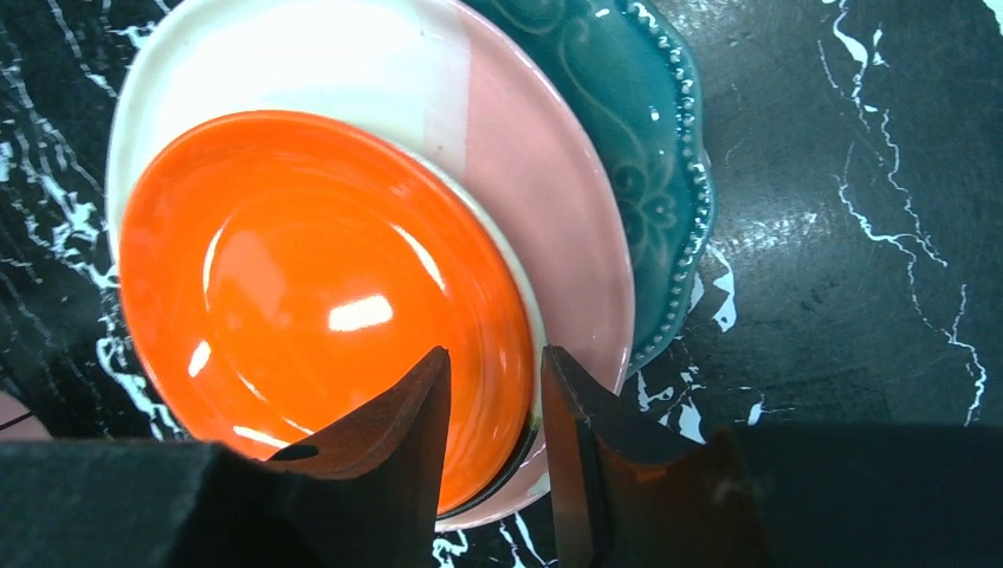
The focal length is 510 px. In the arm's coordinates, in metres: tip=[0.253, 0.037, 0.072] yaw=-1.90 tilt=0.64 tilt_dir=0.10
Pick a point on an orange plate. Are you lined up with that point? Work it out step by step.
Orange plate: at (311, 265)
Going straight down, the gripper lands at: (502, 345)
Offset right in the image ≈ -0.073 m
Offset up in the image ≈ 0.017 m
Image right, in the arm's axes = (cos(yaw), sin(yaw)) = (cos(-1.90), sin(-1.90)) = (-0.323, -0.946)
Image up, in the arm's axes = (-sin(yaw), cos(yaw)) = (0.946, -0.323)
Move = offset right × image right + offset up × image up = -0.073 × (-0.323, -0.946) + 0.017 × (0.946, -0.323) = (0.040, 0.064) m
Target = tip + move = (0.253, 0.037) + (0.040, 0.064) = (0.293, 0.101) m
Length of the move = √(0.040² + 0.064²) = 0.075 m
Lined up (within 0.02 m)? 0.075 ≥ 0.02, so no
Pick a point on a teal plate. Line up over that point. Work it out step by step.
Teal plate: at (610, 53)
Going straight down, the gripper lands at: (502, 345)
Offset right in the image ≈ 0.024 m
Offset up in the image ≈ 0.084 m
Image right, in the arm's axes = (cos(yaw), sin(yaw)) = (cos(-1.90), sin(-1.90)) = (-0.323, -0.946)
Image up, in the arm's axes = (-sin(yaw), cos(yaw)) = (0.946, -0.323)
Move = offset right × image right + offset up × image up = 0.024 × (-0.323, -0.946) + 0.084 × (0.946, -0.323) = (0.072, -0.050) m
Target = tip + move = (0.253, 0.037) + (0.072, -0.050) = (0.325, -0.013) m
Length of the move = √(0.072² + (-0.050)²) = 0.088 m
Lined up before the move (within 0.02 m)? 0.088 ≥ 0.02, so no
